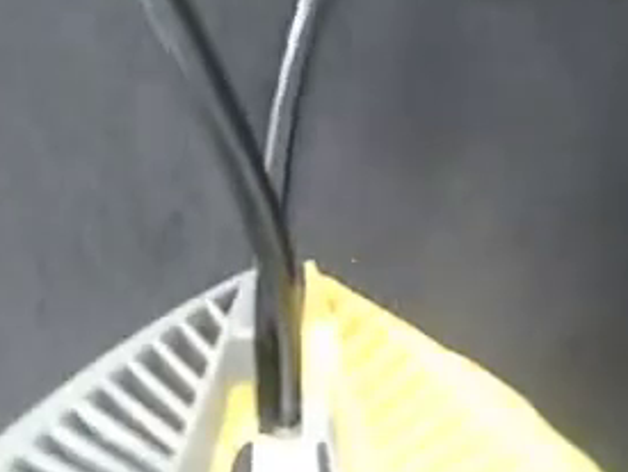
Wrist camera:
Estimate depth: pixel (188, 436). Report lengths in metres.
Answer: 0.101 metres
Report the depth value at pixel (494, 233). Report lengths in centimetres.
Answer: 20.0 centimetres
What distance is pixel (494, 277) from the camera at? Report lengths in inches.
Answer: 8.0 inches
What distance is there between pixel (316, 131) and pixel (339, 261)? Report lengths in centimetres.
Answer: 2.7 centimetres
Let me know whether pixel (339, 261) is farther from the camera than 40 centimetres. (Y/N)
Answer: N
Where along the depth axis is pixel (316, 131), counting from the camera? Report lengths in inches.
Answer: 7.6 inches
